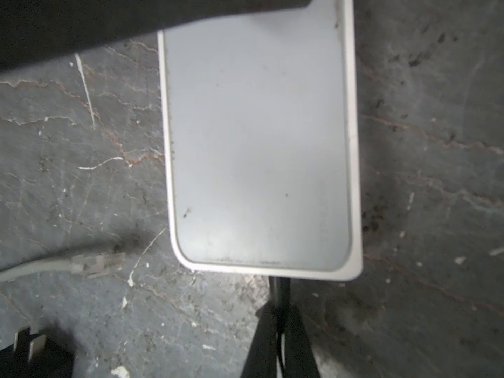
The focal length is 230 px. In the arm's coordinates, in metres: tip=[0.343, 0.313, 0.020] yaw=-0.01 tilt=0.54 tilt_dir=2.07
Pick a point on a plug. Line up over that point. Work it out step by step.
Plug: pixel (280, 290)
Where the gripper would land: (286, 306)
Error right in the picture ≈ 0.002 m
Error up in the picture ≈ 0.012 m
Picture right, in the arm's axes = (cos(yaw), sin(yaw)) = (cos(-0.01), sin(-0.01)) = (1.000, -0.010)
Picture up, in the arm's axes = (-sin(yaw), cos(yaw)) = (0.010, 1.000)
Move = error right × picture right + error up × picture up = 0.002 × (1.000, -0.010) + 0.012 × (0.010, 1.000) = (0.002, 0.012) m
New position = tip + move = (0.343, 0.313) + (0.002, 0.012) = (0.345, 0.325) m
Distance to move = √(0.002² + 0.012²) = 0.012 m
Lined up before moving (within 0.02 m)? 0.012 < 0.02, so yes
